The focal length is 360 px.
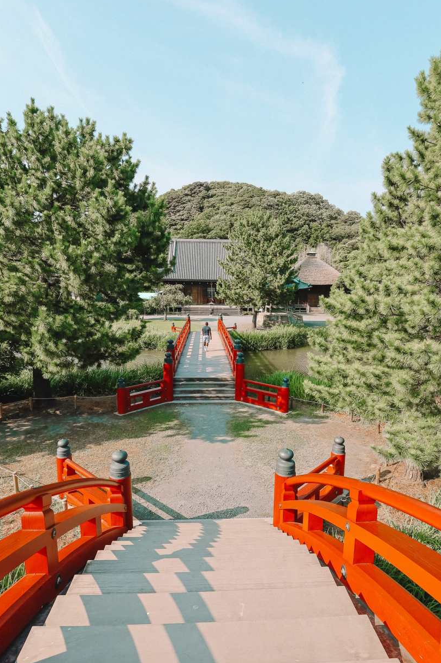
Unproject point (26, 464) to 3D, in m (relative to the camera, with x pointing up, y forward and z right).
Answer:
(-2.89, 7.77, -4.20)

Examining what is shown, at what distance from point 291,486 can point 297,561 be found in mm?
1393

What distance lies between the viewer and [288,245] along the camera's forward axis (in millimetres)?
24955

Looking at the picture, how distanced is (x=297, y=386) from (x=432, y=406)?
720cm

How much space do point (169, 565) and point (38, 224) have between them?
8326 mm

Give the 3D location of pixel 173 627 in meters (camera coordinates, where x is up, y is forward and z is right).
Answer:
(-1.69, 2.00, -0.27)

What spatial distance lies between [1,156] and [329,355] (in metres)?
9.54

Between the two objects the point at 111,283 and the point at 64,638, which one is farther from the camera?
the point at 111,283

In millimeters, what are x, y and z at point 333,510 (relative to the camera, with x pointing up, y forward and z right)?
(-1539, 3014, 977)

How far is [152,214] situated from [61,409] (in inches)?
259

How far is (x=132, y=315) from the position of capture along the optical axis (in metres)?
10.1

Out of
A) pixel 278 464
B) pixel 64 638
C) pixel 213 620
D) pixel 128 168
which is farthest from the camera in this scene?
pixel 128 168

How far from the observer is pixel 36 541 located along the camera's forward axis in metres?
2.37

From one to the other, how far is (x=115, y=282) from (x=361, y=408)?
21.8ft

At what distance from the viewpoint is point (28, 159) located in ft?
30.4

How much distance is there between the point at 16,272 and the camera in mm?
8573

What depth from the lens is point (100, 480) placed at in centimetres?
402

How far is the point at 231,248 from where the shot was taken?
2646 centimetres

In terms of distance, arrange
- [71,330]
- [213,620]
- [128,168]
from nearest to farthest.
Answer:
1. [213,620]
2. [71,330]
3. [128,168]

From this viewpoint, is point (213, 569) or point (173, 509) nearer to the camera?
point (213, 569)

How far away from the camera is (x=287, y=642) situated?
6.29ft

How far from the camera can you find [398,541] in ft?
6.85
